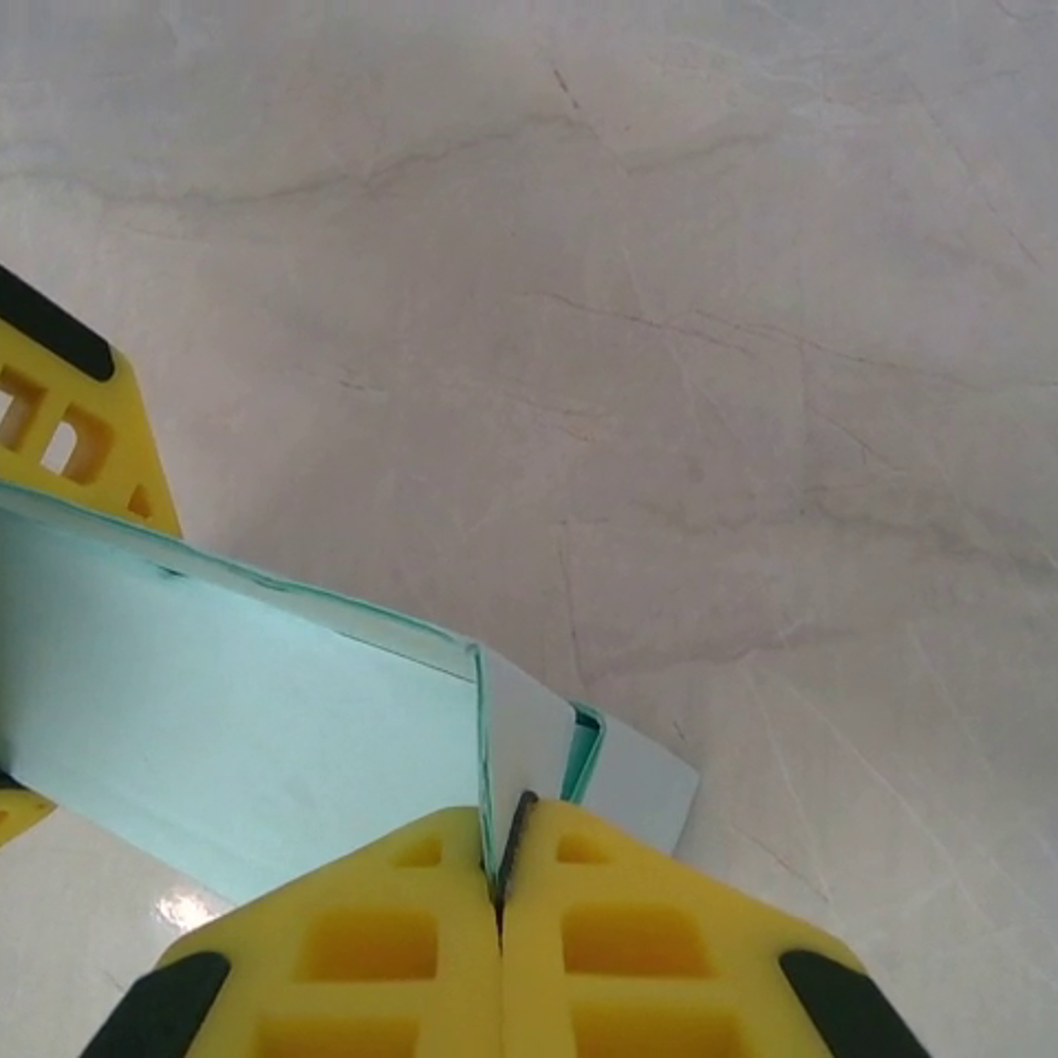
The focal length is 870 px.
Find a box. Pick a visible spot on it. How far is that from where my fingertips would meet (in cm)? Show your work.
Where the fingertips would meet: at (499, 858), depth ≈ 9.3 cm
Box: at (166, 706), depth ≈ 12.6 cm
Forward = object depth − fingertip depth = 12.6 − 9.3 = 3.3 cm
Right of the fingertips ≈ -4.8 cm
Down from the fingertips ≈ -1.0 cm
Total distance = √(forward² + right² + down²) = √(3.3² + (-4.8)² + (-1.0)²) = 5.9 cm
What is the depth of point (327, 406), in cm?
26.2
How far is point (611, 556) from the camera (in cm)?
22.2
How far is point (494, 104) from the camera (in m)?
0.273
